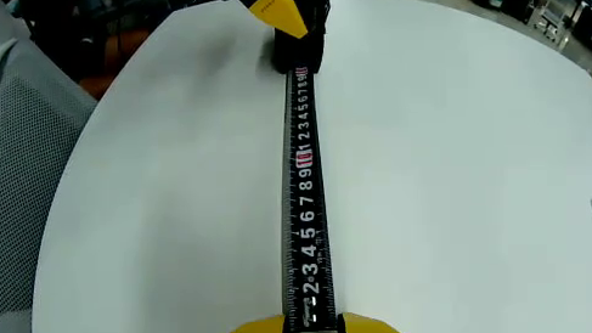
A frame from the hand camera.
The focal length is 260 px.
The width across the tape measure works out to 24mm.
